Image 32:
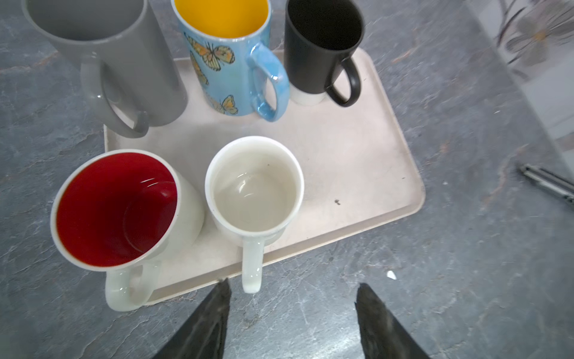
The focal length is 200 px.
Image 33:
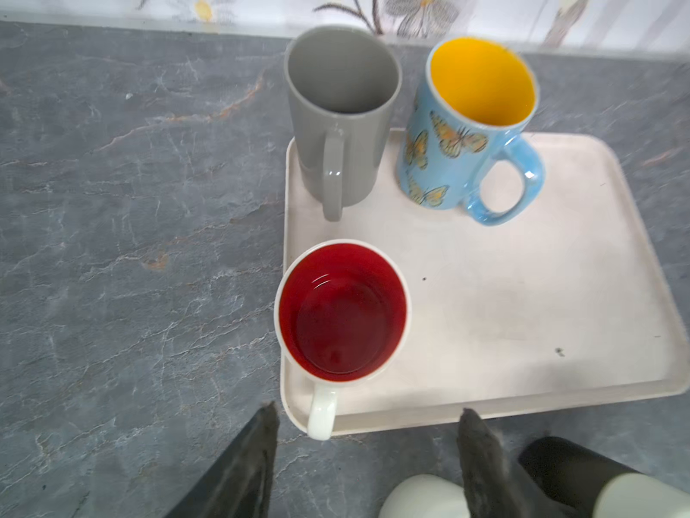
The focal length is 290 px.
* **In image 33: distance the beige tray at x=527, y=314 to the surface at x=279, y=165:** 0.283m
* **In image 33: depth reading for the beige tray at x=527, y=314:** 0.265m
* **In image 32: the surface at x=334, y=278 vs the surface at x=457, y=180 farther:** the surface at x=457, y=180
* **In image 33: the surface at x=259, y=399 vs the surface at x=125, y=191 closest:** the surface at x=259, y=399
